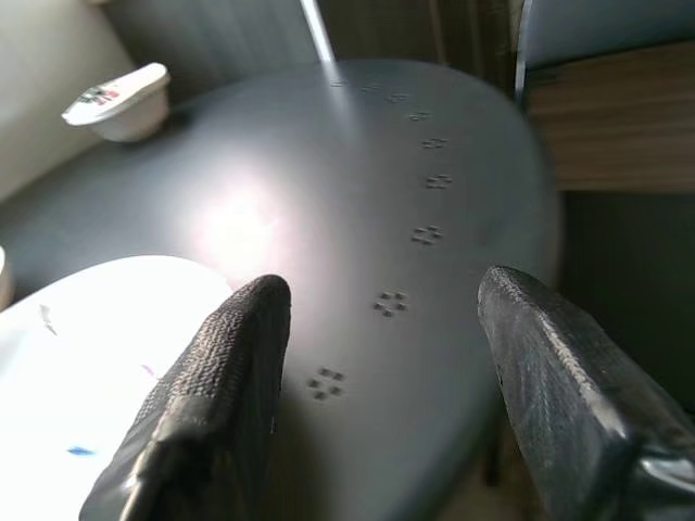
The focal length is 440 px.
Prompt: If you measured straight from the small bowl at x=123, y=100 to point x=88, y=332 with a ruler, what would you get in cm? Roughly is fine.
Response: Just about 38 cm.

Prompt: Determine whether point x=568, y=345 is located at a distance greater than 10 cm from the camera. Yes or no?
Response: No.

Prompt: Guess how far the small bowl at x=123, y=100 is from the lens. Answer in cm. Roughly is fine.
Response: It's 54 cm away.

Prompt: Is point x=161, y=426 nearer than 3.1 cm to the camera or not? Yes or no?
Response: No.

Prompt: Estimate, in the real 3D scene, the distance from point x=81, y=334 to point x=497, y=293. Answer in cm. Roughly is fine.
Response: Approximately 27 cm.

